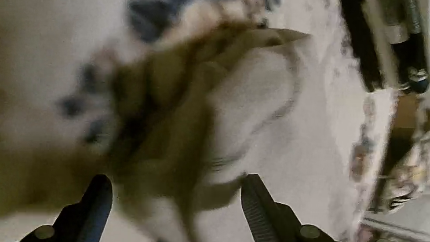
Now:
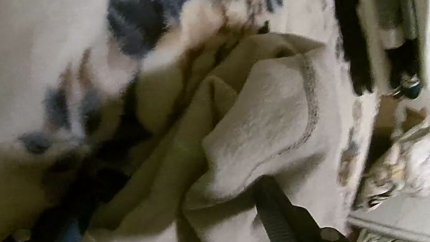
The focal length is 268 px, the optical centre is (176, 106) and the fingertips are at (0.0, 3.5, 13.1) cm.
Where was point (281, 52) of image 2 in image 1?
[270, 42]
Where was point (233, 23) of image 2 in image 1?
[231, 20]
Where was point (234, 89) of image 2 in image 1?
[226, 70]
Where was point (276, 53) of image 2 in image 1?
[266, 43]
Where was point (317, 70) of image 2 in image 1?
[301, 56]
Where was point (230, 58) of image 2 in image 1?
[229, 48]
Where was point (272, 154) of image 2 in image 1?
[258, 122]
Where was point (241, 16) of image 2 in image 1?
[239, 14]
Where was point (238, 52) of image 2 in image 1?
[236, 43]
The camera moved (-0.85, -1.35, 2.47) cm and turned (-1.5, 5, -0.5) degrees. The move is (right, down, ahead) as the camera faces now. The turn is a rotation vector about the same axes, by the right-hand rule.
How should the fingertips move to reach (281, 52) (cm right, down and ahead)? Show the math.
In image 1: (270, 42)
Lens distortion: small
Without the rotation = (270, 42) rotated by (1.5, -5, 0.5) degrees = (246, 37)
Shift in x = 246 - 281 = -35 px
Pixels from centre = 246 - 176 = 70 px
Depth = (focal length · move right - pixels from centre · move ahead) / shift = (268 · (-0.85) - 70 · 2.47) / (-35) = (-227.8 - 172.9) / (-35) = -400.7 / (-35) = 11.4 cm
Right of the camera ≈ 4.8 cm
Down from the camera ≈ -2.5 cm
From the fingertips = (right, down, depth) - fingertips = (4.8, -2.5, 11.4) - (0.0, 3.5, 13.1) = (4.8, -6.0, -1.7) cm
Between the fingers? no
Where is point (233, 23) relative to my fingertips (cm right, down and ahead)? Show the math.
In image 1: (231, 20)
Lens distortion: small
Without the rotation = (231, 20) rotated by (1.5, -5, 0.5) degrees = (208, 14)
Shift in x = 208 - 233 = -25 px
Pixels from centre = 208 - 176 = 32 px
Depth = (focal length · move right - pixels from centre · move ahead) / shift = (268 · (-0.85) - 32 · 2.47) / (-25) = (-227.8 - 79.04) / (-25) = -306.84 / (-25) = 12.3 cm
Right of the camera ≈ 2.8 cm
Down from the camera ≈ -4.0 cm
From the fingertips = (right, down, depth) - fingertips = (2.8, -4.0, 12.3) - (0.0, 3.5, 13.1) = (2.8, -7.5, -0.8) cm
Between the fingers? no
